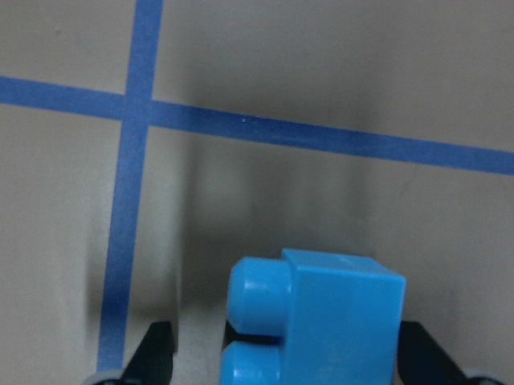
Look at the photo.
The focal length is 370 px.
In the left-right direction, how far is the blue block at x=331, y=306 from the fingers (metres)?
Right: 0.012 m
